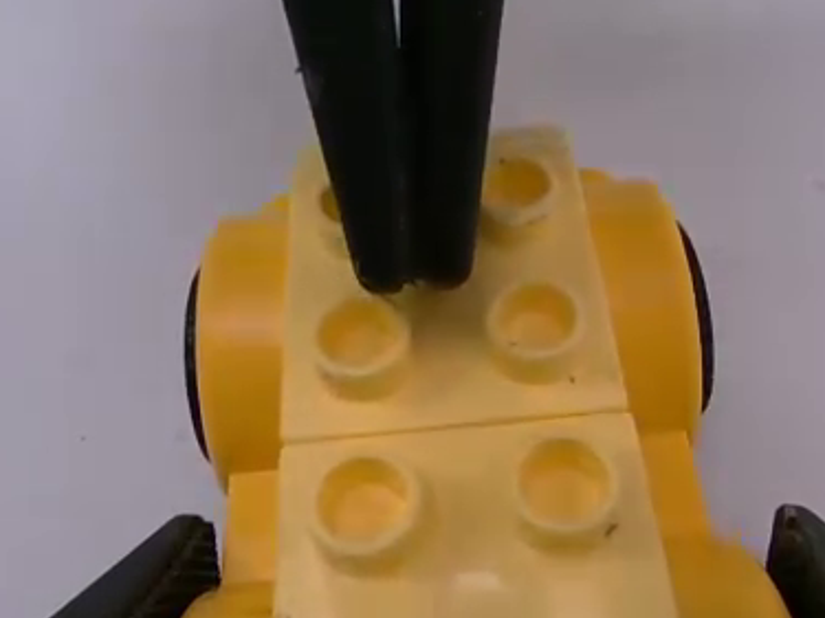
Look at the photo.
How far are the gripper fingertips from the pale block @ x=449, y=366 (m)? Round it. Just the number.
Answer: 0.03
